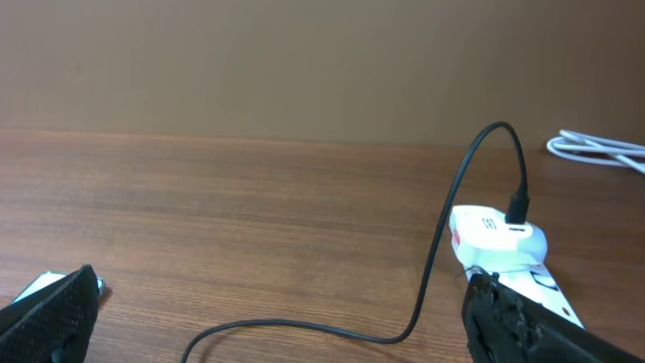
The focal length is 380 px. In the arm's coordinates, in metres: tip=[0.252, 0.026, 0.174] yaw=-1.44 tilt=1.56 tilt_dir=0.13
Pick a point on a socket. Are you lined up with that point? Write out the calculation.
Socket: pixel (496, 239)
Going straight down, the gripper lands: below the image
Gap right in the image ≈ 0.177 m
Gap up in the image ≈ 0.186 m
Image right, in the arm's axes = (cos(yaw), sin(yaw)) = (cos(-1.44), sin(-1.44)) = (0.130, -0.991)
Image up, in the arm's axes = (-sin(yaw), cos(yaw)) = (0.991, 0.130)
Move = gap right × image right + gap up × image up = 0.177 × (0.130, -0.991) + 0.186 × (0.991, 0.130) = (0.207, -0.151) m
New position = tip + move = (0.252, 0.026) + (0.207, -0.151) = (0.459, -0.125) m
Distance to move = √(0.207² + (-0.151)²) = 0.256 m
Lined up (within 0.02 m)? 0.256 ≥ 0.02, so no
